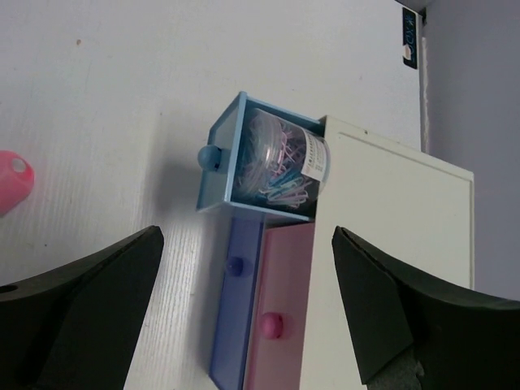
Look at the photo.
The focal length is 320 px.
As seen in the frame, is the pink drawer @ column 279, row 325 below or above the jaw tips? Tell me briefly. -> The pink drawer @ column 279, row 325 appears below the jaw tips in the frame.
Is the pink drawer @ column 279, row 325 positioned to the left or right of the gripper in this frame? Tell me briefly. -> Right!
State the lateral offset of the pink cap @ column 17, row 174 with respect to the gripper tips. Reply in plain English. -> For the pink cap @ column 17, row 174: 0.187 m to the left.
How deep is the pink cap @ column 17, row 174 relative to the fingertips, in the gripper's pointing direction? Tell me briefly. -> About 0.091 m along the axis.
